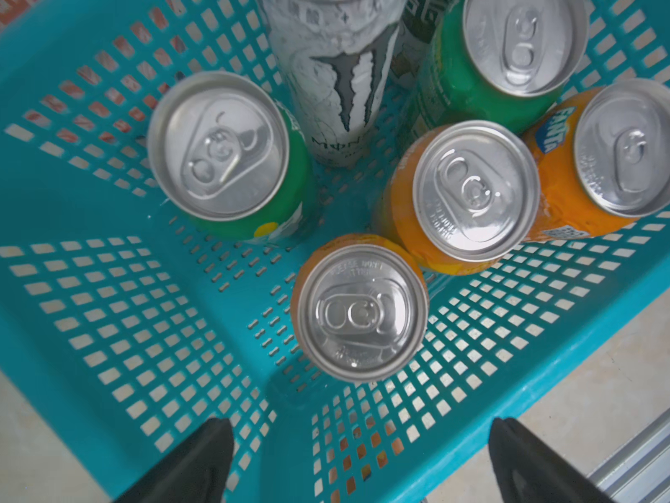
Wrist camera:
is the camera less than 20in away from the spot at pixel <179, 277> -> Yes
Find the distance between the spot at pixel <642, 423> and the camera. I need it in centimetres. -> 23.0cm from the camera.
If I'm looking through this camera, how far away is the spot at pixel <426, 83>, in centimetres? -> Roughly 14.3cm from the viewpoint.
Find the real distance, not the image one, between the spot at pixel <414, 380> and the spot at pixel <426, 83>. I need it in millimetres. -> About 159mm.
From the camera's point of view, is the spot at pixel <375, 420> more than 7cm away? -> Yes
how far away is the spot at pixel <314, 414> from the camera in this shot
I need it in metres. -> 0.213m.
